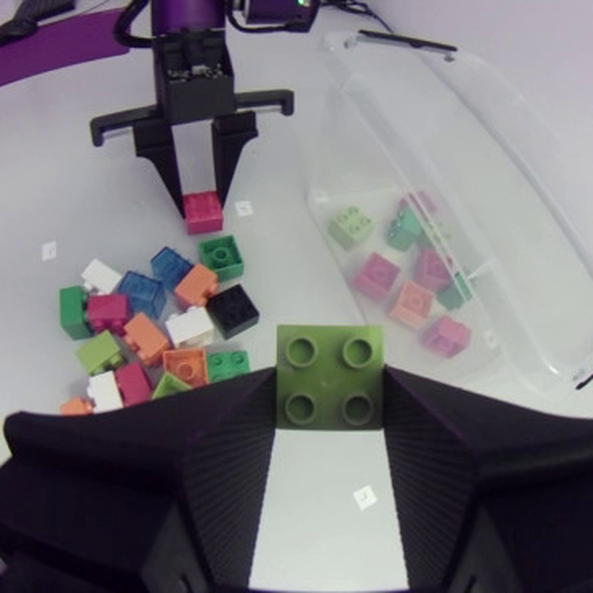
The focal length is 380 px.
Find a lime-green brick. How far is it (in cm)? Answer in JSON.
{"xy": [328, 378], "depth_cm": 9.8}
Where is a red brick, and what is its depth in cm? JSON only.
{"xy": [205, 210], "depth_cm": 30.2}
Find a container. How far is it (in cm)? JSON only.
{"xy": [546, 214], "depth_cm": 29.2}
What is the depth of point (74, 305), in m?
0.23
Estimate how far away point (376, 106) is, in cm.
20.1
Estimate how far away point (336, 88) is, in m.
0.25
